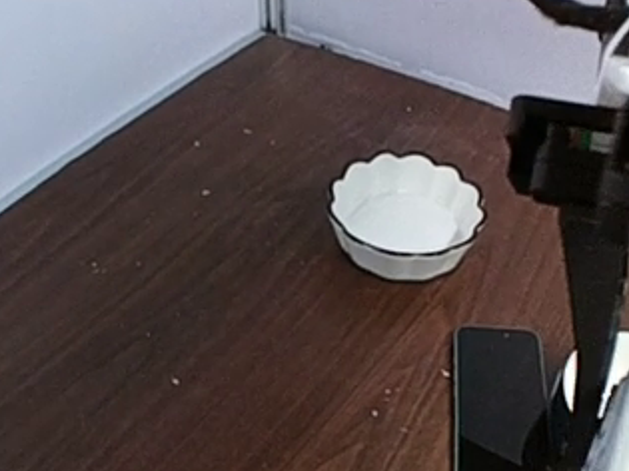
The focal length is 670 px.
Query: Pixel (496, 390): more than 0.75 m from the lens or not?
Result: no
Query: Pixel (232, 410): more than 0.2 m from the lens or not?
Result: yes
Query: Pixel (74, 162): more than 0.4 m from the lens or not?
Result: yes
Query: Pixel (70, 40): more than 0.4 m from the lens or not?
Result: yes
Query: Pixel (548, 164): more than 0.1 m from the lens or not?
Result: yes
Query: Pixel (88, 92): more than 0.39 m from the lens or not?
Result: yes
